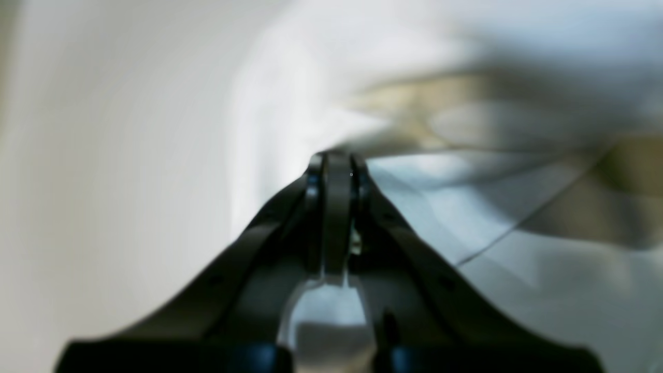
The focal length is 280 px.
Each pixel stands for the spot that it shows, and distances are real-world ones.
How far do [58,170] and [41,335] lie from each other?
0.089m

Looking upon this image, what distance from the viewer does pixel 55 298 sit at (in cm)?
13.7

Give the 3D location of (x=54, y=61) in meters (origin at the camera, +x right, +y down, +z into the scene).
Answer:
(-0.194, -0.088, 0.189)

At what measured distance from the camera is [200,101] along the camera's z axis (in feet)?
0.506

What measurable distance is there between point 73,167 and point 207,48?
102mm

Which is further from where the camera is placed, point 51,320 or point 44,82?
point 44,82

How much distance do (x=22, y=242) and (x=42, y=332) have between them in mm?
54

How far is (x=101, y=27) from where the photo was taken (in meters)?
0.189

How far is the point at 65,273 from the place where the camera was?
140 millimetres

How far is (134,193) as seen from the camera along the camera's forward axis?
145 millimetres

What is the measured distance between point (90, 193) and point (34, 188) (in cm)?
4.5

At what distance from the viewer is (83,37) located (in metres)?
0.190

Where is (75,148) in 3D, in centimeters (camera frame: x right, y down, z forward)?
(-15.3, -2.4, 16.3)

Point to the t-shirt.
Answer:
(446, 207)

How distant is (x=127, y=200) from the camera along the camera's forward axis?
0.145m

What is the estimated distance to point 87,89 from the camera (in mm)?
174

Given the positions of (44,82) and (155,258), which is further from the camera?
(44,82)
